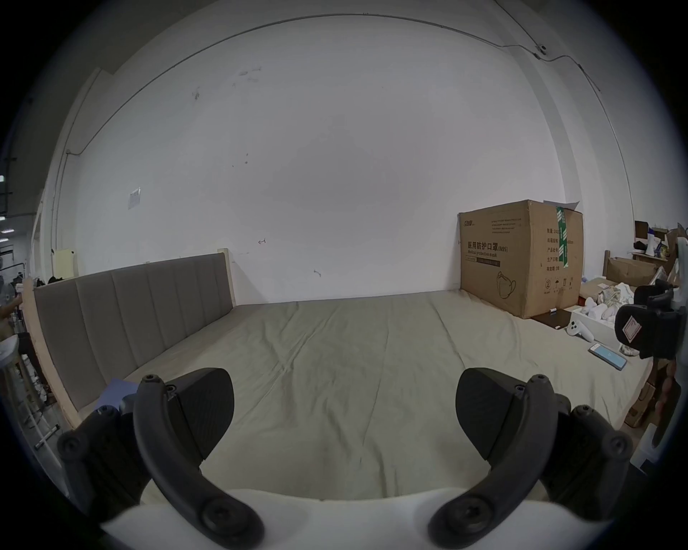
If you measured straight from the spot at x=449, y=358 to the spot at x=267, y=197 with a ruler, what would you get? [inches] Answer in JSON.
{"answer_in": 49.5}
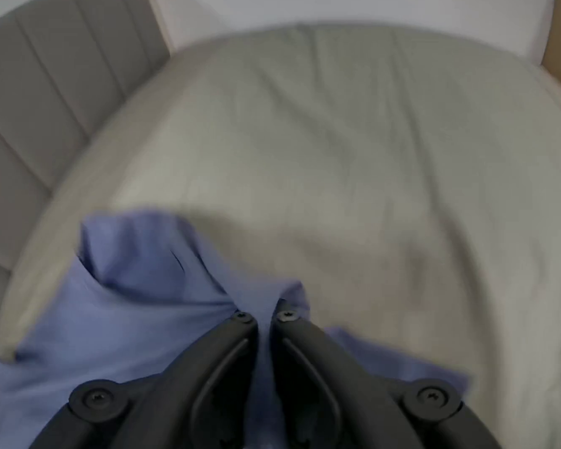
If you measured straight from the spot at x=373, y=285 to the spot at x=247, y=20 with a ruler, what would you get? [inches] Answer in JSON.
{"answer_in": 32.8}
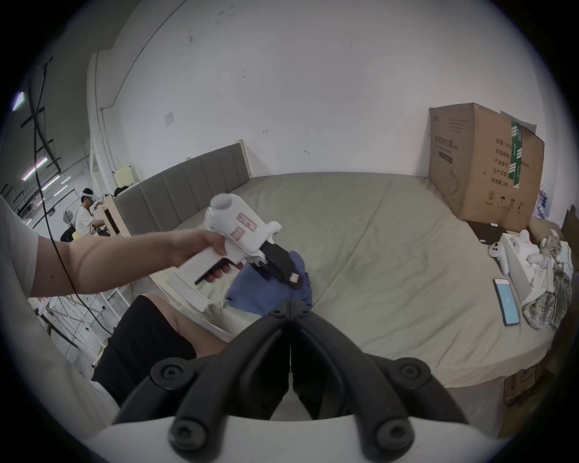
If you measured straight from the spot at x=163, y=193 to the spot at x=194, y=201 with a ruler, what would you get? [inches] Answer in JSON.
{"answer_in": 9.5}
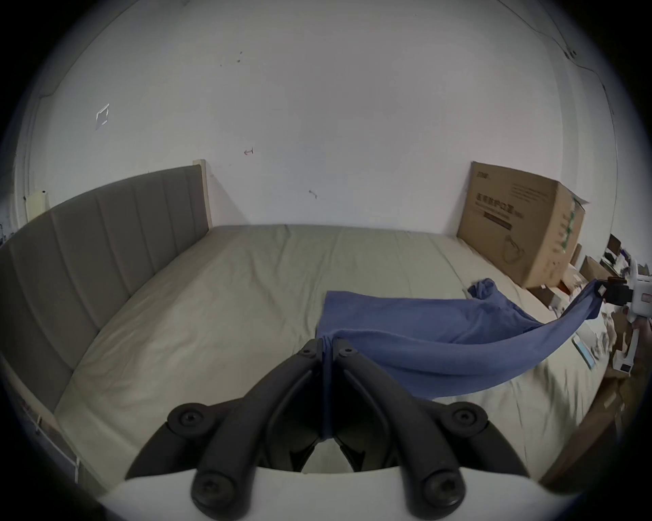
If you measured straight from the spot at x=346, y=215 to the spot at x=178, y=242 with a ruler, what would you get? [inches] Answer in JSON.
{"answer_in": 32.8}
